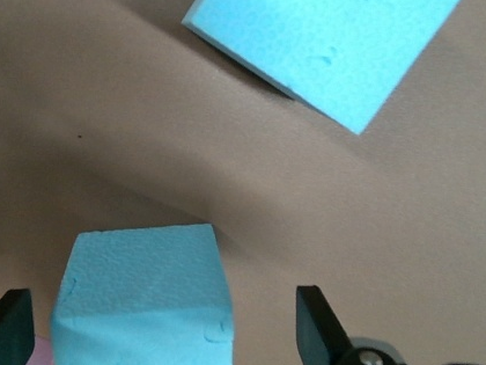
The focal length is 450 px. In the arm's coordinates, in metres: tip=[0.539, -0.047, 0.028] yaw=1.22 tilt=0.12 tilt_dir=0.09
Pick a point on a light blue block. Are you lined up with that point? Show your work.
Light blue block: pixel (146, 312)
Where the gripper would land: (165, 292)
Error right in the picture ~ -0.006 m
Error up in the picture ~ 0.008 m (measured in the arm's xy plane; from this camera angle, the point appears below the landing spot)
Picture right, in the arm's axes = (cos(yaw), sin(yaw)) = (cos(1.22), sin(1.22)) = (0.344, 0.939)
Picture up, in the arm's axes = (-sin(yaw), cos(yaw)) = (-0.939, 0.344)
Move = error right * picture right + error up * picture up = -0.006 * (0.344, 0.939) + 0.008 * (-0.939, 0.344) = (-0.010, -0.003) m
Goal = tip + move = (0.539, -0.047) + (-0.010, -0.003) = (0.529, -0.050) m
Distance to move = sqrt((-0.010)**2 + (-0.003)**2) = 0.010 m
Lined up (within 0.02 m)? 0.010 < 0.02, so yes
